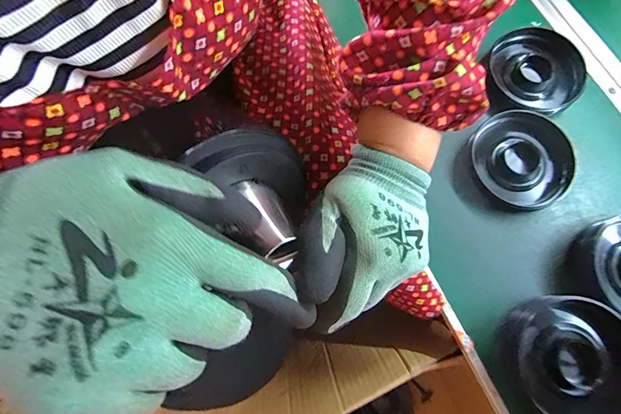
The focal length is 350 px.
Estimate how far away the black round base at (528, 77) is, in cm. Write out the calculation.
Endpoints: (481, 61), (585, 62)
Real size: about 13.7 cm
Size in pixels = sqrt((585 - 481)^2 + (62 - 61)^2) = 104 px
Distance = focal length * real size / size in pixels = 350 * 13.7 / 104 = 46.1 cm
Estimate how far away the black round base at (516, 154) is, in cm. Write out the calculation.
Endpoints: (470, 160), (575, 160)
Real size: about 12.8 cm
Size in pixels = 575 - 470 = 105 px
Distance = focal length * real size / size in pixels = 350 * 12.8 / 105 = 42.7 cm
